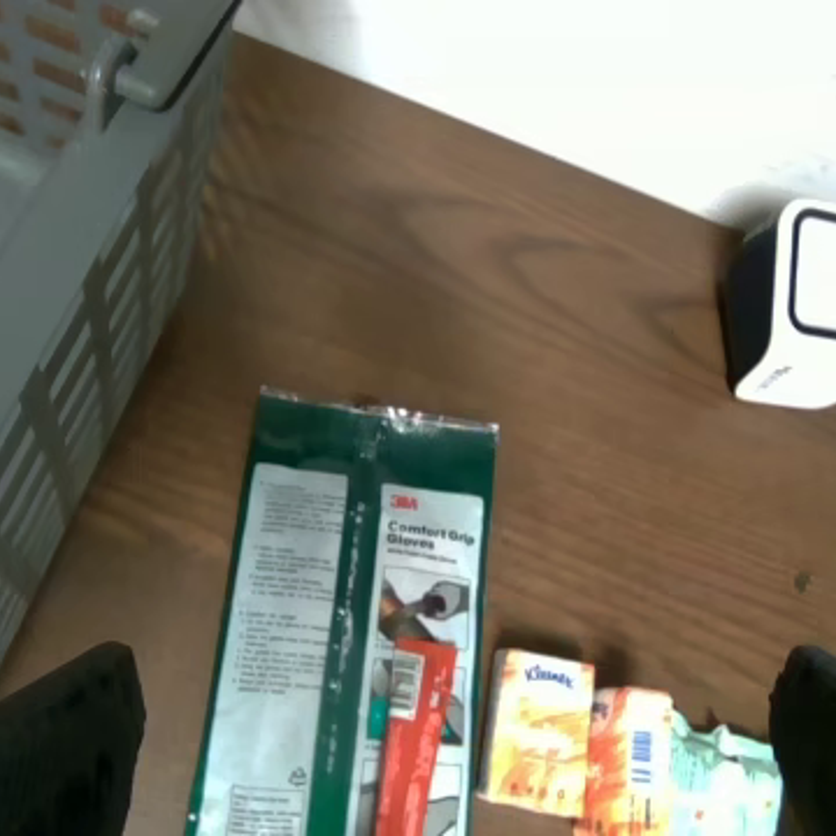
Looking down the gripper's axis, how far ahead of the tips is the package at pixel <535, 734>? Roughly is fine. roughly 200 millimeters
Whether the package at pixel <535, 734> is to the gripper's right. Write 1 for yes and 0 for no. 1
